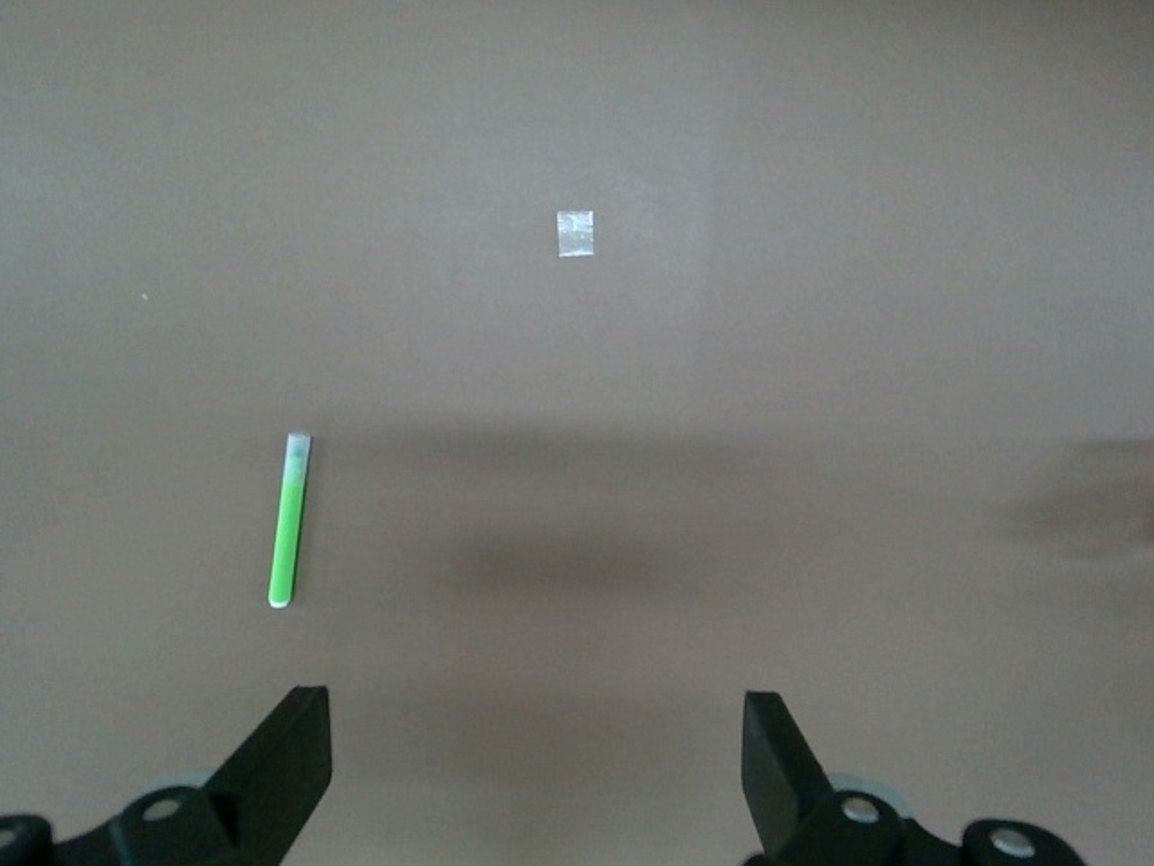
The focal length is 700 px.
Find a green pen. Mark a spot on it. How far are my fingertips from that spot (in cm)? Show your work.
Where the fingertips would meet: at (538, 705), depth ~ 16.4 cm
Green pen: at (298, 446), depth ~ 50.5 cm
Forward = object depth - fingertip depth = 50.5 - 16.4 = 34.1 cm
Right of the fingertips ~ -19.6 cm
Down from the fingertips ~ -5.8 cm
Straight-line distance = sqrt(forward**2 + right**2 + down**2) = sqrt(34.1**2 + (-19.6)**2 + (-5.8)**2) = 39.8 cm
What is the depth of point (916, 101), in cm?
45.7
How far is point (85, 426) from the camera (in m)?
0.51
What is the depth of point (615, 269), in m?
0.48
